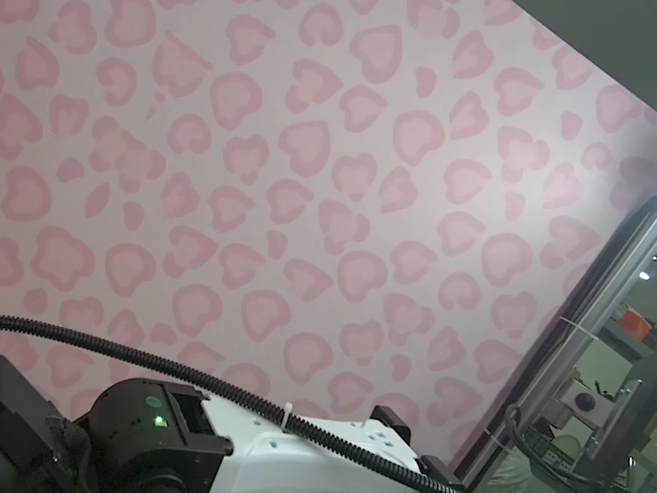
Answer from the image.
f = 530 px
The range from the camera to the surface at (471,238) is seven hundred eighty-eight millimetres.
The segment joining the surface at (307,145) and the surface at (329,264) has a length of one hundred fifty-eight millimetres.
As far as I can tell, the surface at (358,307) is seven hundred seventy-two millimetres from the camera.
The surface at (157,187) has a depth from the camera of seven hundred five millimetres.
Relative to the camera, the surface at (143,86) sits at a depth of six hundred eighty-seven millimetres.
Taking depth into account, the surface at (471,238) and the surface at (358,307) are one hundred eighty-two millimetres apart.
The depth of the surface at (578,132) is seven hundred ninety-five millimetres.
